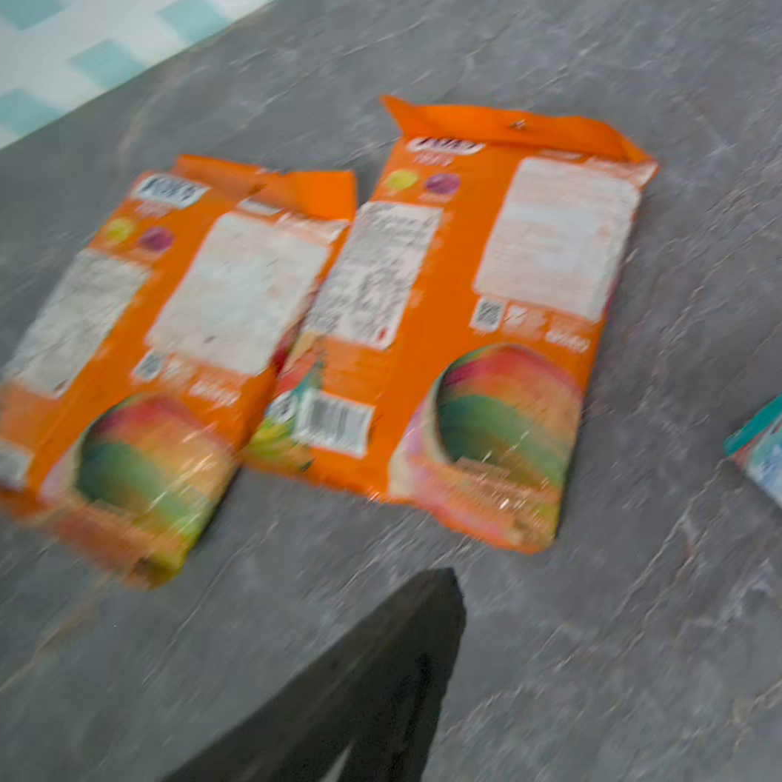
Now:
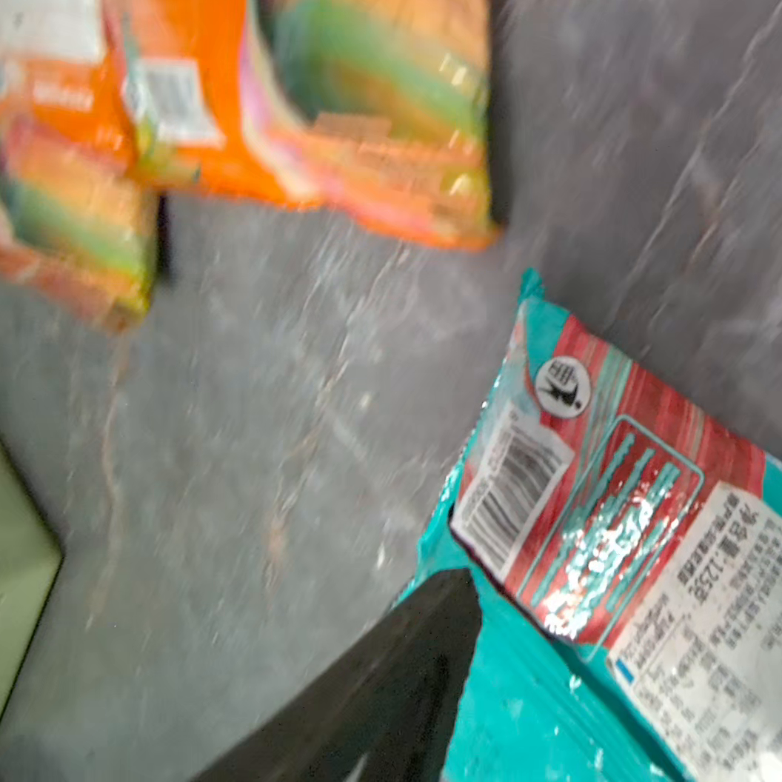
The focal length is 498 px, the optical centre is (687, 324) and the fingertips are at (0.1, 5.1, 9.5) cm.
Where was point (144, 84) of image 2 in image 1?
[305, 404]
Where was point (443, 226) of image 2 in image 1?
[513, 534]
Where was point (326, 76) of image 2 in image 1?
[475, 438]
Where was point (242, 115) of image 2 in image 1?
[398, 445]
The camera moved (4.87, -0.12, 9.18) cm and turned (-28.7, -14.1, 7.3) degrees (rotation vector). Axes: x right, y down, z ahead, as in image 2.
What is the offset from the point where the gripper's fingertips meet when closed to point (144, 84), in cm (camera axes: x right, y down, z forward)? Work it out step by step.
In image 1: (305, 404)
Lens distortion: small
Corrected for the turn = (305, 404) rotated by (28.7, 14.1, -7.3) degrees = (462, 190)
Parallax in x = 462 − 144 = 318 px
Pixels from centre = 462 − 687 = -225 px
Depth = (focal length × move right − pixels from centre × move ahead) / parallax = (498 × 4.87 − (-225) × 9.18) / 318 = (2425.26 − (-2065.5)) / 318 = 4490.76 / 318 = 14.1 cm
Right of the camera ≈ -15.5 cm
Down from the camera ≈ -6.4 cm
Offset = (right, down, depth) − fingertips = (-15.5, -6.4, 14.1) − (0.1, 5.1, 9.5) = (-15.6, -11.5, 4.6) cm
Between the fingers? no
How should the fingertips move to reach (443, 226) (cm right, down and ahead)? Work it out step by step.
In image 1: (513, 534)
Lens distortion: small
Corrected for the turn = (513, 534) rotated by (28.7, 14.1, -7.3) degrees = (661, 280)
Parallax in x = 661 − 443 = 218 px
Pixels from centre = 661 − 687 = -26 px
Depth = (focal length × move right − pixels from centre × move ahead) / parallax = (498 × 4.87 − (-26) × 9.18) / 218 = (2425.26 − (-238.68)) / 218 = 2663.94 / 218 = 12.2 cm
Right of the camera ≈ -6.0 cm
Down from the camera ≈ -2.2 cm
Offset = (right, down, depth) − fingertips = (-6.0, -2.2, 12.2) − (0.1, 5.1, 9.5) = (-6.1, -7.3, 2.7) cm
Between the fingers? no
